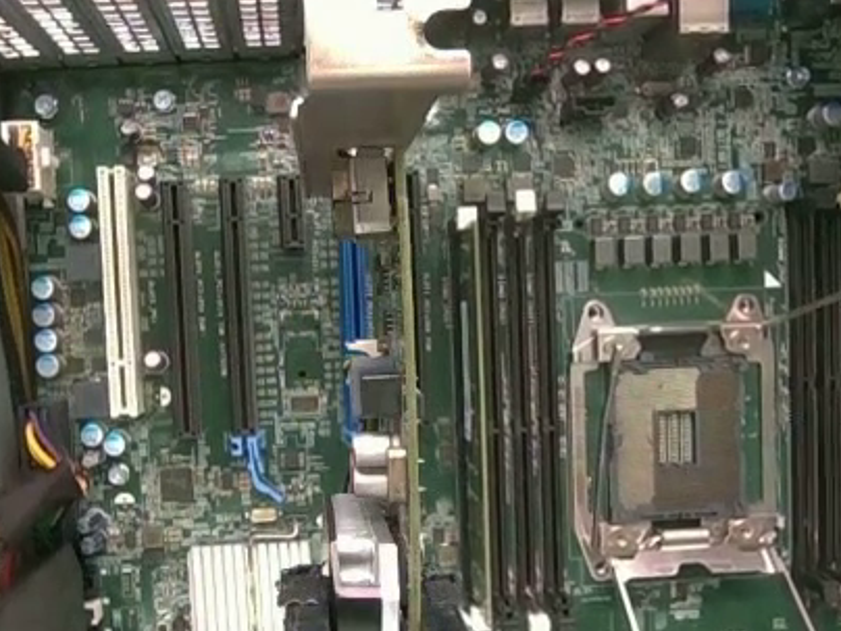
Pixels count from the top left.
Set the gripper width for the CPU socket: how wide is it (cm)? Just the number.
7.8
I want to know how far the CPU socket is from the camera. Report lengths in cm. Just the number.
29.8
